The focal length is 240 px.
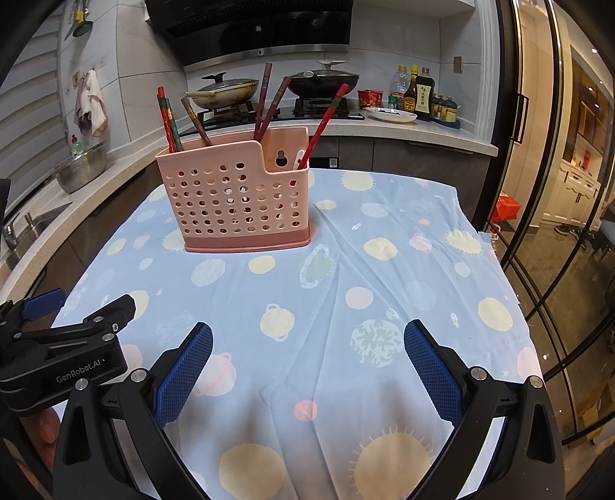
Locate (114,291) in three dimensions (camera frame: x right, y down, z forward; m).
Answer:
(-0.279, 0.047, 0.255)

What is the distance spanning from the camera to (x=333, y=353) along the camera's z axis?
0.203 metres

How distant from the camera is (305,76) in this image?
699mm

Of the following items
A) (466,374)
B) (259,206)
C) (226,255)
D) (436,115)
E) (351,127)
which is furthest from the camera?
(436,115)

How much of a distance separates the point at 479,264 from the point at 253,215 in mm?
317

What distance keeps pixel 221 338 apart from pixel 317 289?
11.4 centimetres

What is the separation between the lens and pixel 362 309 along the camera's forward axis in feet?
0.781

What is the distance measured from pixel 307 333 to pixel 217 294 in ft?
0.370

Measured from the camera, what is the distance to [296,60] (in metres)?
0.931

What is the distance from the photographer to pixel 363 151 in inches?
29.16

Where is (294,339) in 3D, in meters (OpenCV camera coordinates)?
(-0.014, 0.075, 0.215)

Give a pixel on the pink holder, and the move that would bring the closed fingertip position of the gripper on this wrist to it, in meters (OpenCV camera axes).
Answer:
(235, 192), offset (-0.086, -0.112, 0.129)

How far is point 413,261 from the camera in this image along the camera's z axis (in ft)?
0.942

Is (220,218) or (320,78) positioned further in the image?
(320,78)

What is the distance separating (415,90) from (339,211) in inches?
37.10

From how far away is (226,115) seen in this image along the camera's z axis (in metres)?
0.885

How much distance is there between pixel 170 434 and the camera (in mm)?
137

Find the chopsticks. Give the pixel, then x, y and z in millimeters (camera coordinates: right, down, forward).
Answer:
(262,97), at (-57, -197, 240)

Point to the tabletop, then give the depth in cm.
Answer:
(404, 269), 27.8 cm

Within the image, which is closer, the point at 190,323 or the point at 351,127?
the point at 190,323
